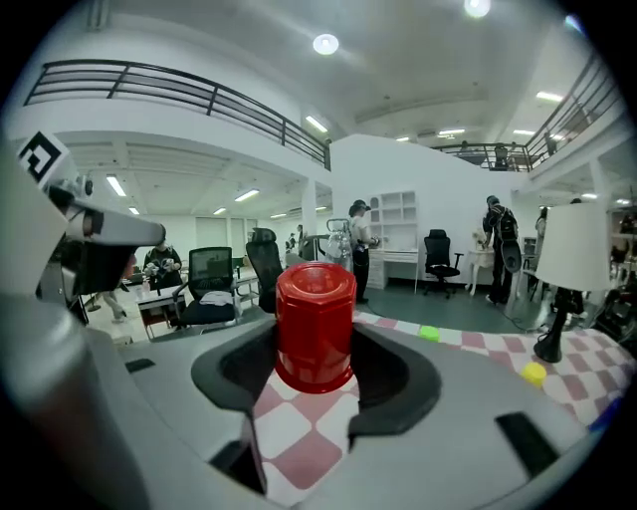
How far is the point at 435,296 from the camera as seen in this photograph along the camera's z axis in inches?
83.84

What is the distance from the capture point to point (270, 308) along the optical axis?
4.203ft

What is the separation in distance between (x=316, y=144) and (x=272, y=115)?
4.566ft

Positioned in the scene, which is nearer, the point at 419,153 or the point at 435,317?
the point at 435,317

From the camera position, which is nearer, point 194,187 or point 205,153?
point 205,153

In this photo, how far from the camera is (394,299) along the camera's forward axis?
2261mm

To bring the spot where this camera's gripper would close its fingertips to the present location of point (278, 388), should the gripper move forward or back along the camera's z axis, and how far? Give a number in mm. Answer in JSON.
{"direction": "forward", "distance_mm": 125}

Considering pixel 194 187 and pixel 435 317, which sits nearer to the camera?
pixel 435 317

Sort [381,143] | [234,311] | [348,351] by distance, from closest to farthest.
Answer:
1. [348,351]
2. [234,311]
3. [381,143]

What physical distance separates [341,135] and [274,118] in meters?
3.330

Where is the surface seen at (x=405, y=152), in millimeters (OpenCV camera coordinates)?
(1920, -2066, 2587)

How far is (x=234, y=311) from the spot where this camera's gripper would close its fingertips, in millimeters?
1380

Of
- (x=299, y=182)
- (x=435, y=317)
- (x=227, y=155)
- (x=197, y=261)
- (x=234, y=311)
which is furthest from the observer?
(x=299, y=182)

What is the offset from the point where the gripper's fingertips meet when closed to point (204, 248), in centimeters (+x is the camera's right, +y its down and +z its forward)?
(-120.9, -7.3, 134.2)

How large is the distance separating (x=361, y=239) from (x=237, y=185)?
140.21 inches

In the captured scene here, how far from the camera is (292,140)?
3.000 meters

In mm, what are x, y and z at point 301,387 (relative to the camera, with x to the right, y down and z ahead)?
(-9, 87, 76)

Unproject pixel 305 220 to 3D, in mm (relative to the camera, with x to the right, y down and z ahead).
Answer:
(-218, -657, 3280)

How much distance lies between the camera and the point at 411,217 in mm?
2640

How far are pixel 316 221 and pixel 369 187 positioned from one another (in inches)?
57.25

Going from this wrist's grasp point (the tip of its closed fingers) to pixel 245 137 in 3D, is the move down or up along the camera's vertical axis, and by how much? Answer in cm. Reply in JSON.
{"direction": "up", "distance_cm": 182.4}

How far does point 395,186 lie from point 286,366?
3531 millimetres

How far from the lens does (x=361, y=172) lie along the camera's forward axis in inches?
127.71

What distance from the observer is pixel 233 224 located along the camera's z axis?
5.797m

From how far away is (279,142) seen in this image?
8.792 ft

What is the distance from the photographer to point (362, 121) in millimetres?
5015

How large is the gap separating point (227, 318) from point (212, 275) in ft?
1.866
